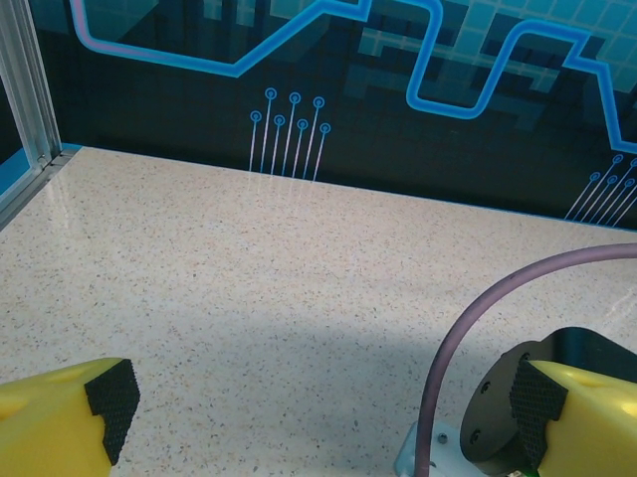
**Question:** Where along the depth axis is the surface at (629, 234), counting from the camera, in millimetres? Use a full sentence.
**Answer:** From the lens, the surface at (629, 234) is about 738 mm away.

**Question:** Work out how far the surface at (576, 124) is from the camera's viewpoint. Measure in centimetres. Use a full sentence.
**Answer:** Measured from the camera, the surface at (576, 124) is 63.7 cm away.

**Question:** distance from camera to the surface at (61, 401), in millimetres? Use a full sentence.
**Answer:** The z-distance from the camera to the surface at (61, 401) is 70 mm.

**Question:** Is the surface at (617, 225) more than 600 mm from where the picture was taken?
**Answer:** Yes

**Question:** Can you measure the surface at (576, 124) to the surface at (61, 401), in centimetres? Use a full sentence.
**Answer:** As the crow flies, the surface at (576, 124) to the surface at (61, 401) is 77.2 cm.

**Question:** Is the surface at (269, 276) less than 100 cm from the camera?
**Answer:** Yes

